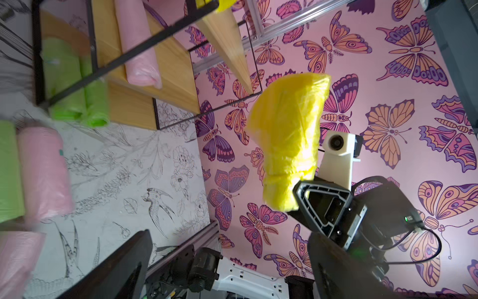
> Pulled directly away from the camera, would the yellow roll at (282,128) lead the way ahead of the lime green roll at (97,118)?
No
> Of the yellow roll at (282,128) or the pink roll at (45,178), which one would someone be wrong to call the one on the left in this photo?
The yellow roll
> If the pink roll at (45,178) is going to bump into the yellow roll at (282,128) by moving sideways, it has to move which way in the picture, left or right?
Right
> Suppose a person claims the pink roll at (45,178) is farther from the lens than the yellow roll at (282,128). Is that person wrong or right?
Right
